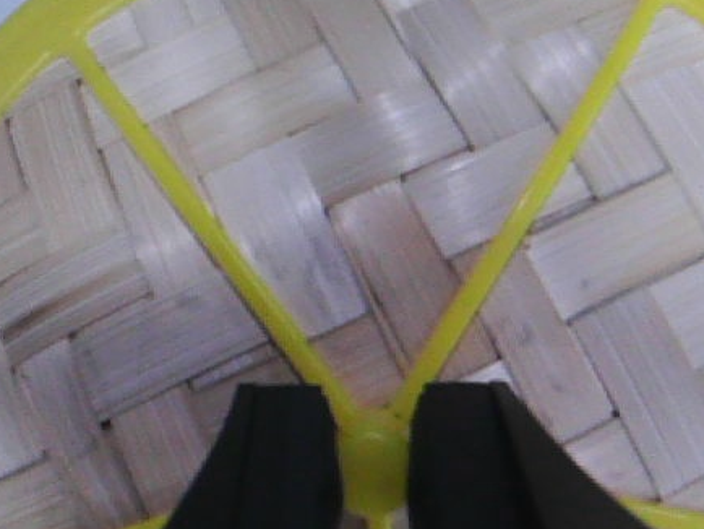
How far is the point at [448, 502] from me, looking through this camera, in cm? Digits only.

9.0

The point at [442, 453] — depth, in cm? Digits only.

9.8

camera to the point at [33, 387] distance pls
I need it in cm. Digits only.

13.9

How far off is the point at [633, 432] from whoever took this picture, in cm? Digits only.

13.4

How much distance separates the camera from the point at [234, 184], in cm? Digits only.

14.2

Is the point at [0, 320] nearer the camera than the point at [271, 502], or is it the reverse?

point at [271, 502]

